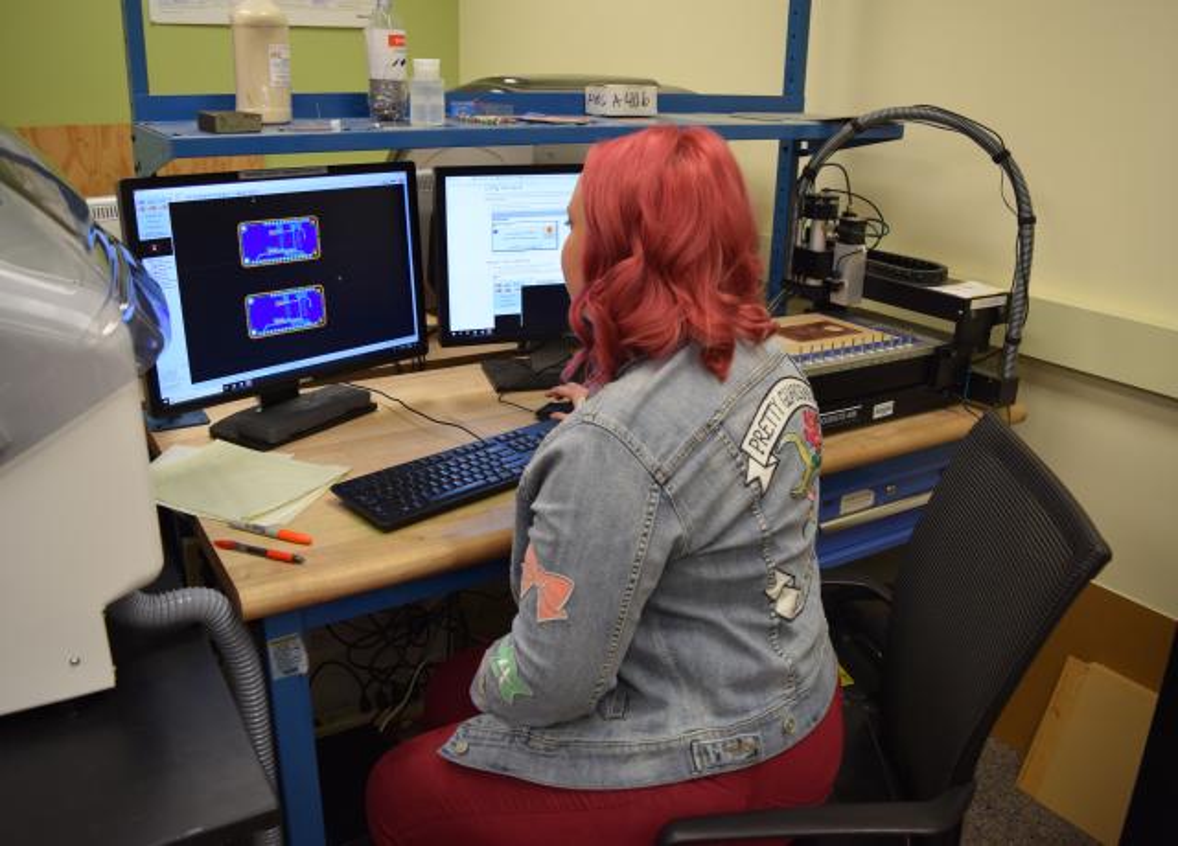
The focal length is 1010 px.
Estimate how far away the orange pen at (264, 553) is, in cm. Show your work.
Opposite edges: (213, 542), (304, 561)
True size across the view: about 11.6 cm
Apparent size = sqrt((304 - 213)^2 + (561 - 542)^2) = 93 px
Depth = focal length * true size / apparent size = 1010 * 11.6 / 93 = 126.0 cm
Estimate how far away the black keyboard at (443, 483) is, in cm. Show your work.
Opposite edges: (333, 493), (556, 423)
True size across the view: about 33.1 cm
Apparent size = sqrt((556 - 333)^2 + (493 - 423)^2) = 234 px
Depth = focal length * true size / apparent size = 1010 * 33.1 / 234 = 142.9 cm
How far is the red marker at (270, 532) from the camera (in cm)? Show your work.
Opposite edges: (227, 523), (312, 544)
True size across the view: about 11.3 cm
Apparent size = sqrt((312 - 227)^2 + (544 - 523)^2) = 88 px
Depth = focal length * true size / apparent size = 1010 * 11.3 / 88 = 129.7 cm
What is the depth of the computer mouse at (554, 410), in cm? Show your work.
Opposite edges: (535, 412), (573, 408)
True size across the view: about 6.8 cm
Apparent size = sqrt((573 - 535)^2 + (412 - 408)^2) = 38 px
Depth = focal length * true size / apparent size = 1010 * 6.8 / 38 = 180.7 cm
